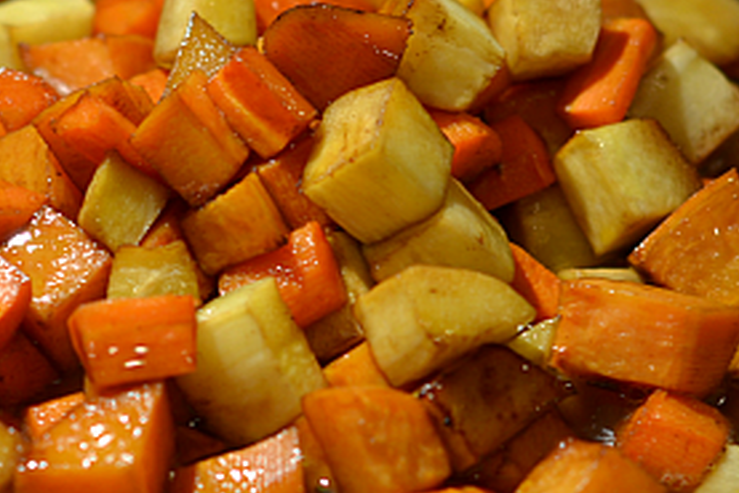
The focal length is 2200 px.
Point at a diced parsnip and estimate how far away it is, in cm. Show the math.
Pixel: (436, 318)
Opposite edges: (364, 334), (526, 302)
Apparent size = sqrt((526 - 364)^2 + (334 - 302)^2) = 165 px
Physical size ≈ 2.2 cm
Depth = focal length * physical size / apparent size = 2200 * 2.2 / 165 = 29.3 cm
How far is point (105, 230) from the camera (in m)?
0.312
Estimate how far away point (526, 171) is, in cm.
33.0
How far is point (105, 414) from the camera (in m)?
0.289
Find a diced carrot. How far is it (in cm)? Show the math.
Pixel: (644, 334)
Opposite edges: (558, 323), (734, 347)
Apparent size = sqrt((734 - 558)^2 + (347 - 323)^2) = 178 px
Physical size ≈ 2.5 cm
Depth = focal length * physical size / apparent size = 2200 * 2.5 / 178 = 30.9 cm
